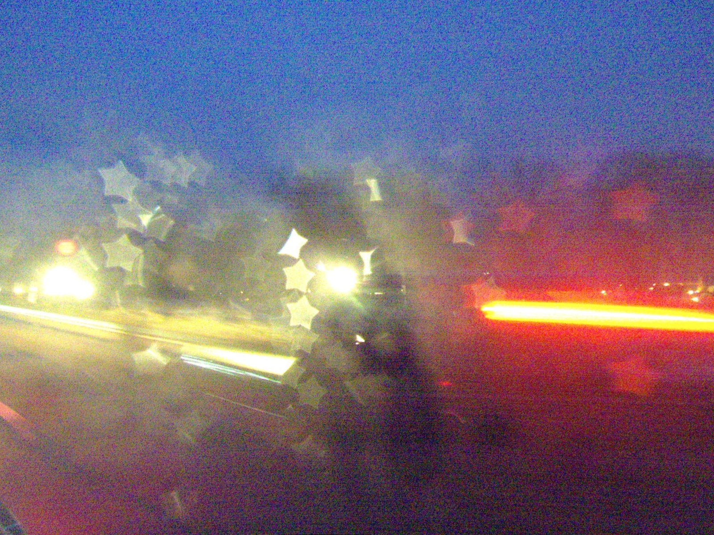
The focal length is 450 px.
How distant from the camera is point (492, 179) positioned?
5820 centimetres

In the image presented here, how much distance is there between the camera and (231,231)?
7661 centimetres

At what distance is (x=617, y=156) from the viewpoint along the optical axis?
58664 millimetres

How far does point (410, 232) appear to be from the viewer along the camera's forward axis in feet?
193

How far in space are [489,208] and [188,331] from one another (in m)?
53.8

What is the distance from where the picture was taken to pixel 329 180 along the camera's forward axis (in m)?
61.4

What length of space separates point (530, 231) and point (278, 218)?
105 ft

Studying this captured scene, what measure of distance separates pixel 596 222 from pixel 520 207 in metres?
8.01

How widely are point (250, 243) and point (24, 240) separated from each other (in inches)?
2266

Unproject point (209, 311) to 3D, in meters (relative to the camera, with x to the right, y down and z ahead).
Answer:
(-5.73, 1.67, 16.99)

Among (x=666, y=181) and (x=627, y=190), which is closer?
(x=666, y=181)

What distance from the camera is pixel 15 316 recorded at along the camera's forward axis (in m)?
15.2

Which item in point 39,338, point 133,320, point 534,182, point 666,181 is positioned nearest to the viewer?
point 39,338

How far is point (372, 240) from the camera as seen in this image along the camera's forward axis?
76.1 m

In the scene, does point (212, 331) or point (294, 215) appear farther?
point (294, 215)

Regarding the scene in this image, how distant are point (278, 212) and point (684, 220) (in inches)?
1752

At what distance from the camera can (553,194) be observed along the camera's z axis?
5458 cm

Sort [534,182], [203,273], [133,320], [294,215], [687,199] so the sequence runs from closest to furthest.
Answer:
[133,320], [687,199], [534,182], [294,215], [203,273]

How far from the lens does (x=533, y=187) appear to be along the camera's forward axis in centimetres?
5488

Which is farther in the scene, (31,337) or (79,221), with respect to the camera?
(79,221)

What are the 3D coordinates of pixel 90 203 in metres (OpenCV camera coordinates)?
(-11.01, -2.59, 17.75)

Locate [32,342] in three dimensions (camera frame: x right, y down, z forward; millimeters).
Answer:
(-7276, 1636, 9541)

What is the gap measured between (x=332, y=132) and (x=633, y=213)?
52476 mm
